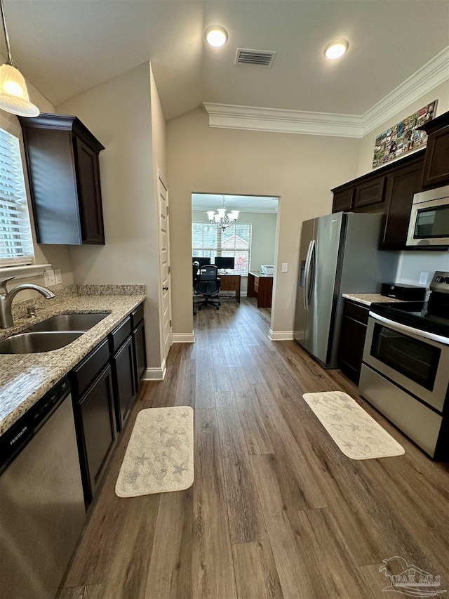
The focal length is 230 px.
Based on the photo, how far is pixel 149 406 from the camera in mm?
2189

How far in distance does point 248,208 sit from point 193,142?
12.9ft

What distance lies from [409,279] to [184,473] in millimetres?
2896

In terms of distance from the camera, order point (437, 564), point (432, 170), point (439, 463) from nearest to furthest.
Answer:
point (437, 564) → point (439, 463) → point (432, 170)

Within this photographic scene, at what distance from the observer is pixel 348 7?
5.78 feet

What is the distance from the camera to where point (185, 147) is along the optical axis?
315 centimetres

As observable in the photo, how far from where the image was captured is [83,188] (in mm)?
1919

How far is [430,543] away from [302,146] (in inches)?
159

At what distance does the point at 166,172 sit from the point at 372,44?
2.42 m

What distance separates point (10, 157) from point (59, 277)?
933 millimetres

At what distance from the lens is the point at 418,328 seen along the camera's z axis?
1.74 metres

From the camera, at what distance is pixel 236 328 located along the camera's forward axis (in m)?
4.42

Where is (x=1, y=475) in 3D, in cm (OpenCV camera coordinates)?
(-65, 51, 68)

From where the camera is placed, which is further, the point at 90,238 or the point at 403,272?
the point at 403,272

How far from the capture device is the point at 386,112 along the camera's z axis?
2.89 meters

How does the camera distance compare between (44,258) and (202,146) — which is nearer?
(44,258)

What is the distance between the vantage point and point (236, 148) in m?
3.24

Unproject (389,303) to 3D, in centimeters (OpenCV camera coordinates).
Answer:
(153, 3, 218)

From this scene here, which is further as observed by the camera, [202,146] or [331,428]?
[202,146]

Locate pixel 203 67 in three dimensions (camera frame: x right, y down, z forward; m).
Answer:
(-0.21, -2.32, 2.35)

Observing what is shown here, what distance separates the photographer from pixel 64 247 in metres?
2.24

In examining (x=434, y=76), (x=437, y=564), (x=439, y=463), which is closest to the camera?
(x=437, y=564)

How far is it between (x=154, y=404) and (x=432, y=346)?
7.54ft
